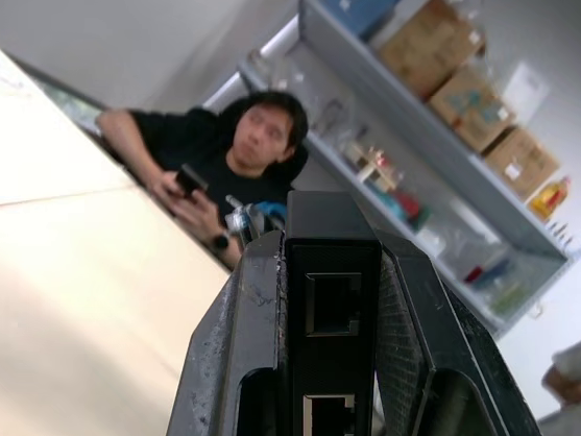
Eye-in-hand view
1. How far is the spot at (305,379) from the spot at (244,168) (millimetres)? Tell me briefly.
approx 1085 millimeters
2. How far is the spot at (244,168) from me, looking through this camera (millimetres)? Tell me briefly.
Its depth is about 1147 millimeters.
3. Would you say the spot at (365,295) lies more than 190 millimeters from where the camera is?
No
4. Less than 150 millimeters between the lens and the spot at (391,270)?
Yes
